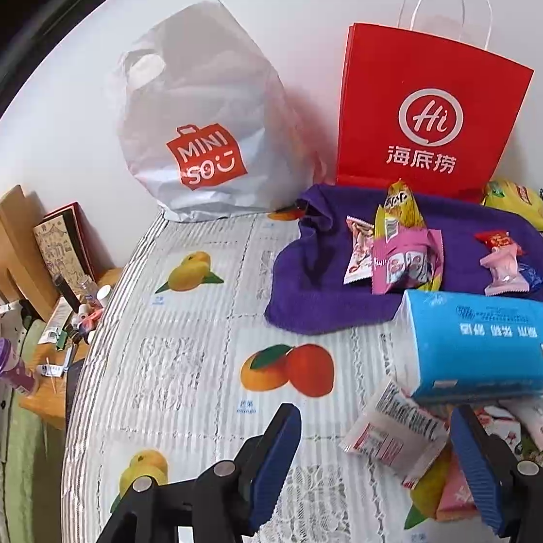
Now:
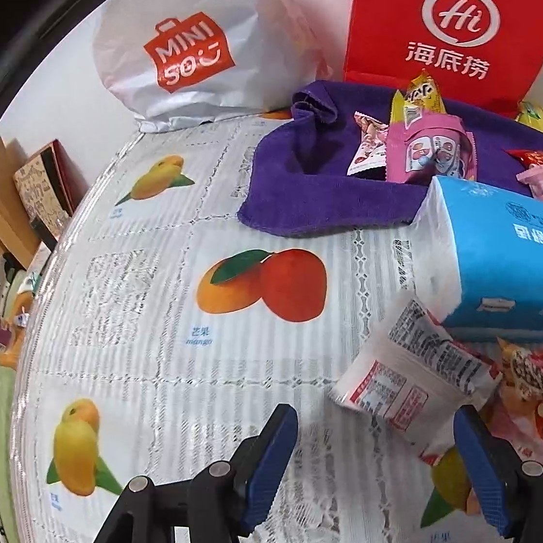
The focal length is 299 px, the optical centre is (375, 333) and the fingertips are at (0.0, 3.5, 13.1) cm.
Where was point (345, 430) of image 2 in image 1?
[351, 468]
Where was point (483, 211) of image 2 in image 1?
[438, 317]
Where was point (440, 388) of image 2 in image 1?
[412, 438]
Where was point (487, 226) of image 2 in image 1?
[440, 329]
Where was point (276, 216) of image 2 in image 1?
[293, 320]
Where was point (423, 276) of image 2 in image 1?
[399, 363]
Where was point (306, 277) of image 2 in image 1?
[319, 365]
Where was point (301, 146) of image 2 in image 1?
[307, 259]
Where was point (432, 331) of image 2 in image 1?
[404, 402]
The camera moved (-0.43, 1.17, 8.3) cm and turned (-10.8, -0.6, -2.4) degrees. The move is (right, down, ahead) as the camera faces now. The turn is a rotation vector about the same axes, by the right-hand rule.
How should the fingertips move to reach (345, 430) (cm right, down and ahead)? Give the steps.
Match in image 1: (351, 468)
Lens distortion: too large to triangulate
Depth ≈ 14.5 cm
Right of the camera ≈ -1.5 cm
Down from the camera ≈ 4.9 cm
Offset = (right, down, depth) − fingertips = (-1.5, 4.9, 14.5) − (0.0, 3.5, 13.1) = (-1.5, 1.4, 1.4) cm
If I closed now, would that point be between the fingertips? maybe
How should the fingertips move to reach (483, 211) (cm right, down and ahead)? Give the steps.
Match in image 1: (438, 317)
Lens distortion: too large to triangulate
Depth ≈ 14.1 cm
Right of the camera ≈ 5.7 cm
Down from the camera ≈ -6.4 cm
Offset = (right, down, depth) − fingertips = (5.7, -6.4, 14.1) − (0.0, 3.5, 13.1) = (5.7, -9.9, 1.0) cm
If I closed now, would that point be between the fingertips? no
